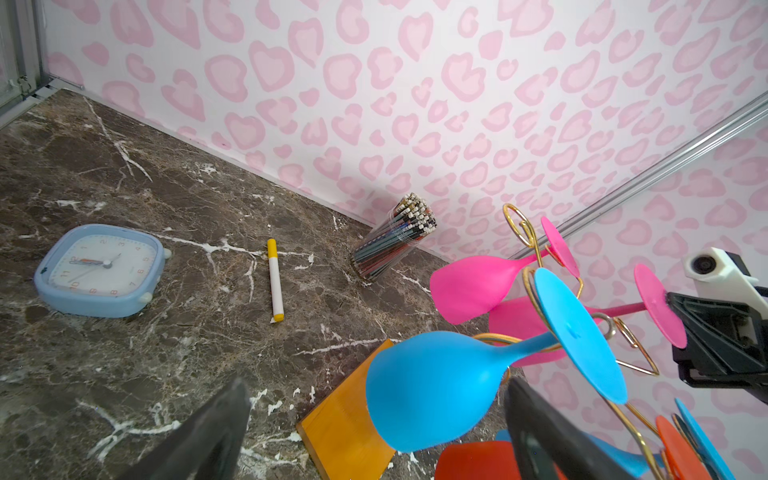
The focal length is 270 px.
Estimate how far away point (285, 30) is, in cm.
42.7
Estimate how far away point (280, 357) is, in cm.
39.0
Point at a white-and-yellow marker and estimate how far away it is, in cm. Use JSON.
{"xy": [274, 278], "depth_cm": 43.9}
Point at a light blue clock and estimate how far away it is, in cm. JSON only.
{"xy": [99, 270], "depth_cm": 29.0}
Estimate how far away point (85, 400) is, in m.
0.26
